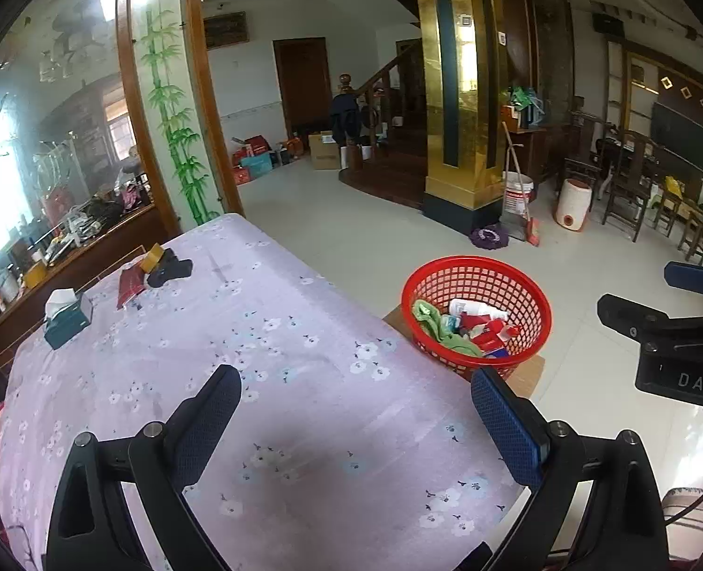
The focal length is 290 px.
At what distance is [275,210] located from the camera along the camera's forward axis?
8.894 feet

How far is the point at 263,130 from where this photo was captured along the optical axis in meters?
3.957

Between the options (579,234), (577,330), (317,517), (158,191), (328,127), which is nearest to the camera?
(317,517)

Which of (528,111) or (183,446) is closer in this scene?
(183,446)

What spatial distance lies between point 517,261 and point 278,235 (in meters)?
1.810

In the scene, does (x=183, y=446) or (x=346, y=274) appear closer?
(x=183, y=446)

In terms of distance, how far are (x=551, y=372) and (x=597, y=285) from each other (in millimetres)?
879

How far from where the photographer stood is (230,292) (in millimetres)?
481

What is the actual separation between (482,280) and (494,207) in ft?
6.032

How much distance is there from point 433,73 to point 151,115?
167.0 centimetres

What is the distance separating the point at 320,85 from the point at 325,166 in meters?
2.065

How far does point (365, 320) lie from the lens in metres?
0.385

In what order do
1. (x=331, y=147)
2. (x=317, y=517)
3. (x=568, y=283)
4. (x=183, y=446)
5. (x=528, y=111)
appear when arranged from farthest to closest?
(x=331, y=147)
(x=528, y=111)
(x=568, y=283)
(x=317, y=517)
(x=183, y=446)

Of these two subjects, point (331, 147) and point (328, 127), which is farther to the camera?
point (328, 127)

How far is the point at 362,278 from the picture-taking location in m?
1.705

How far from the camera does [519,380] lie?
43.3cm

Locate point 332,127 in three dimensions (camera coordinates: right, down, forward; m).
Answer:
(-0.202, -1.651, 2.698)

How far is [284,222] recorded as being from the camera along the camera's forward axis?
245.6 centimetres

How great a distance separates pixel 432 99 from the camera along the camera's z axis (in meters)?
1.613

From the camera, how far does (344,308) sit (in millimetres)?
409

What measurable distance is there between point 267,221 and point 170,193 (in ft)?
5.327

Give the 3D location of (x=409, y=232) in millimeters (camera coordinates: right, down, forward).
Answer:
(422, -390, 2064)

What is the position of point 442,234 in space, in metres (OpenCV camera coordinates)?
(0.654, -0.372, 1.995)
